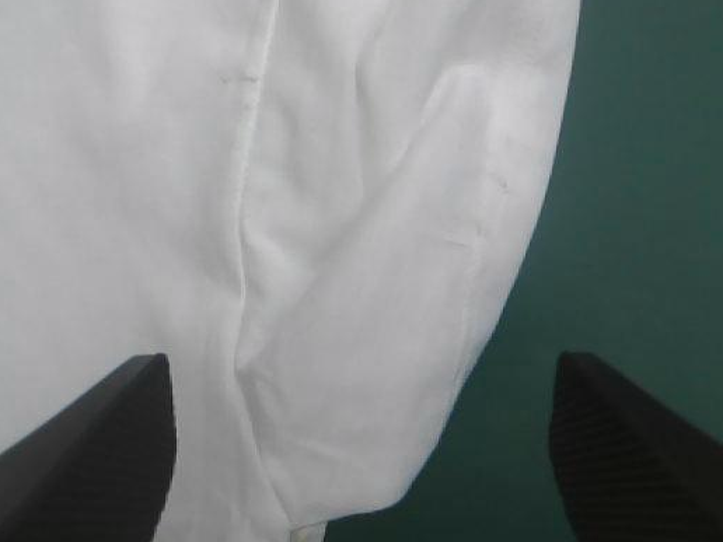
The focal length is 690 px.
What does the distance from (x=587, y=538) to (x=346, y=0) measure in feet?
0.536

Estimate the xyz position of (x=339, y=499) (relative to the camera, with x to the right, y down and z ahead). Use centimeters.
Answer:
(-0.7, 7.1, 22.3)

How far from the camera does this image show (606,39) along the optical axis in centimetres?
20.9

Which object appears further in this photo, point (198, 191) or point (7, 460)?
point (198, 191)

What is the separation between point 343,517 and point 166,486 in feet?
0.375

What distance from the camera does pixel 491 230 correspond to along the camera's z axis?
21.4 cm

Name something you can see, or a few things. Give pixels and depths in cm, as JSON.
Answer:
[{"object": "teal-green cover", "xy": [688, 128], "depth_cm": 21.1}, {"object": "T-shirt", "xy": [115, 128], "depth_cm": 21.3}]

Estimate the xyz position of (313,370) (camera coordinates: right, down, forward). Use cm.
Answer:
(-1.5, 3.1, 21.9)

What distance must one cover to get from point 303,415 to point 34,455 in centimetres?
13.7

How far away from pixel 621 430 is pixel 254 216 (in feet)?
0.467

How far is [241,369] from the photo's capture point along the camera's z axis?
21.9 cm

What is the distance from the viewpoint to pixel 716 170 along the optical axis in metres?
0.212

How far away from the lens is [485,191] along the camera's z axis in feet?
0.700

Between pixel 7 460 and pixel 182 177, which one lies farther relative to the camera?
pixel 182 177

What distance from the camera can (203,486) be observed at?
0.223 metres

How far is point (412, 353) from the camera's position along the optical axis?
21.8 centimetres

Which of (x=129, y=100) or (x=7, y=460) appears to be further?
(x=129, y=100)

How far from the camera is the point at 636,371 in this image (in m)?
0.218
